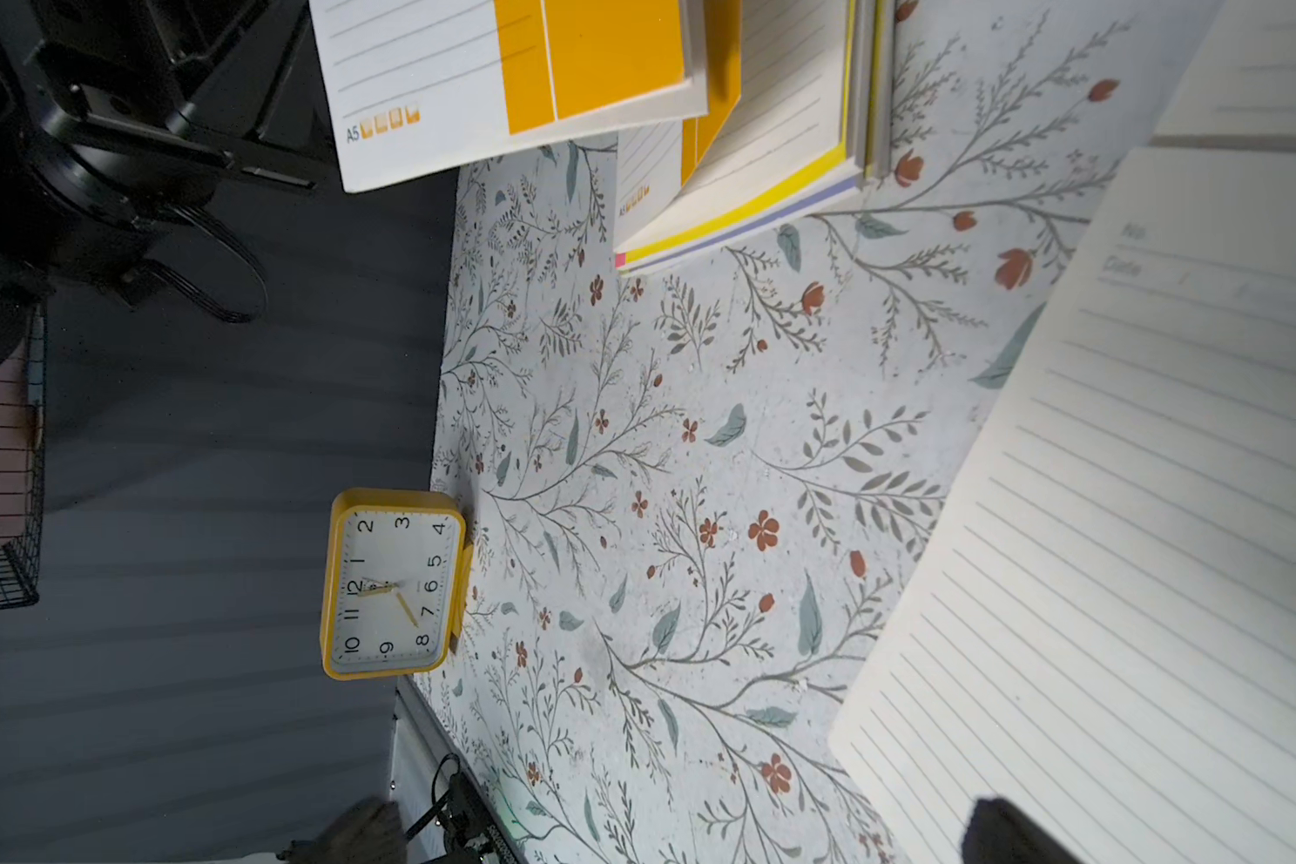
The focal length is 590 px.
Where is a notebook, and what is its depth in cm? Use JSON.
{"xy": [468, 71], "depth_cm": 18.3}
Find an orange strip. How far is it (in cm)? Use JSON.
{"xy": [520, 28], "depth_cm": 17.4}
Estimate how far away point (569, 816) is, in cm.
37.7
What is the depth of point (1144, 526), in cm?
15.7
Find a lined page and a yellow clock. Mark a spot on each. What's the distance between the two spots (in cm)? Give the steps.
Lined page: at (1217, 641), depth ~ 14.5 cm
Yellow clock: at (398, 550), depth ~ 48.8 cm
Offset in the image plane ~ 37.3 cm
Depth offset = 48.8 - 14.5 = 34.3 cm
Total distance = sqrt(offset in the image plane**2 + depth offset**2) = sqrt(37.3**2 + 34.3**2) = 50.7 cm
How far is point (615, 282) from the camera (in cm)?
35.7
